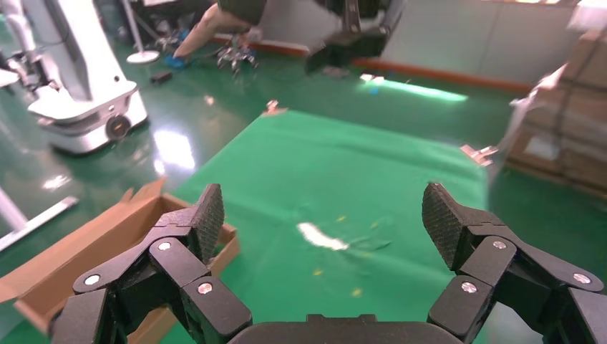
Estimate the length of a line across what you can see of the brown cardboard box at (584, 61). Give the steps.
Actual size ≈ 21.7 cm
Opposite edges: (584, 34), (584, 84)
Size in pixels = 84 - 34 = 50 px
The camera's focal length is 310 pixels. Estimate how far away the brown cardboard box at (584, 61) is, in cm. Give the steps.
Depth = focal length × actual size / size in pixels = 310 × 21.7 / 50 = 134.5 cm
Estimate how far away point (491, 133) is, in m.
2.133
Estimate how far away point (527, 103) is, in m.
1.597
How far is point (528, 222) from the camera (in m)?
1.484
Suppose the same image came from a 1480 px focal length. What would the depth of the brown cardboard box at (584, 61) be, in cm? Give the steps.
Depth = focal length × actual size / size in pixels = 1480 × 21.7 / 50 = 642.3 cm
